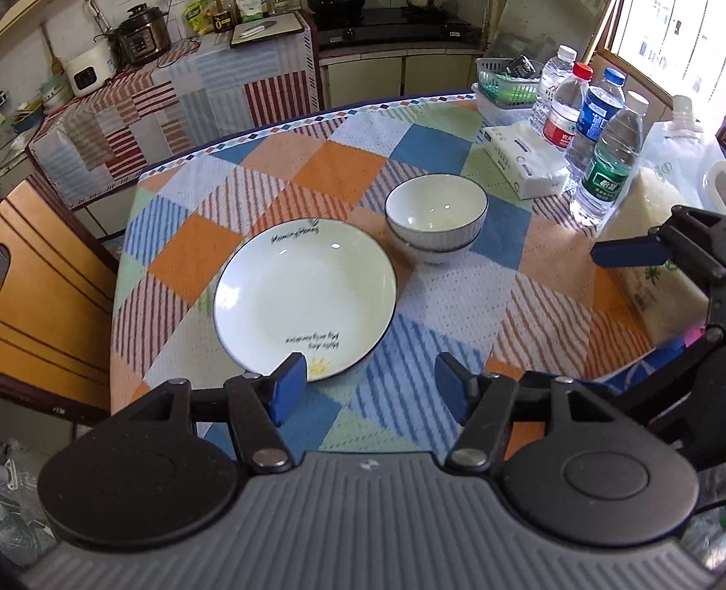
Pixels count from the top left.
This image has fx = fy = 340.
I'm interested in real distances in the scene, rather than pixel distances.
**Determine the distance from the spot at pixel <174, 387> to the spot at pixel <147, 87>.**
About 1.380 meters.

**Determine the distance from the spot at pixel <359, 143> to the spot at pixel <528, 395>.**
About 0.552 meters.

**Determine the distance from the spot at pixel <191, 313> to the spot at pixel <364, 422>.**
About 0.259 meters.

